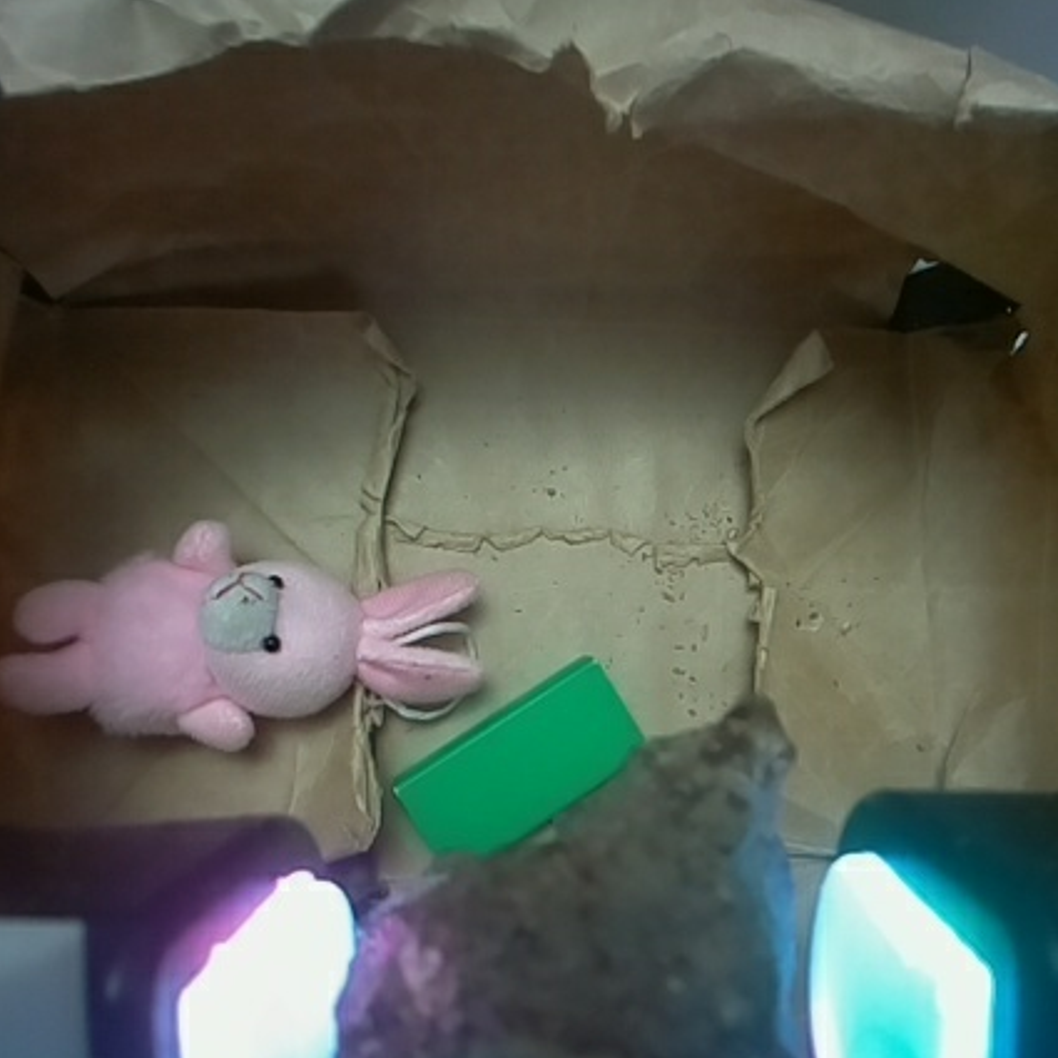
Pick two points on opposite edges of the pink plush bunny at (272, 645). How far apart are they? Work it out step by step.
Real size ~ 11.0 cm
Endpoints: (18, 605), (478, 678)
Size in pixels = sqrt((478 - 18)**2 + (678 - 605)**2) = 466 px
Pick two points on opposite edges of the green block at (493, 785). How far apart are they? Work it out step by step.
Real size ~ 6.2 cm
Endpoints: (422, 832), (622, 702)
Size in pixels = sqrt((622 - 422)**2 + (832 - 702)**2) = 239 px
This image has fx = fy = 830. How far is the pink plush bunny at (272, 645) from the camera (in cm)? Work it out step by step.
Distance = focal length * real size / size in pixels = 830 * 11.0 / 466 = 19.6 cm
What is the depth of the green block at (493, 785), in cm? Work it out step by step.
Distance = focal length * real size / size in pixels = 830 * 6.2 / 239 = 21.5 cm
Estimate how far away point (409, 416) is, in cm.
23.2
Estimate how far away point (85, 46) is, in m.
0.11
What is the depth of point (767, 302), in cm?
24.3
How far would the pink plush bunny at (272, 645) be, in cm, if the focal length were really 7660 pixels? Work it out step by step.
Distance = focal length * real size / size in pixels = 7660 * 11.0 / 466 = 180.8 cm
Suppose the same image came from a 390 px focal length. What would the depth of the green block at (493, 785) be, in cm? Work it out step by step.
Distance = focal length * real size / size in pixels = 390 * 6.2 / 239 = 10.1 cm
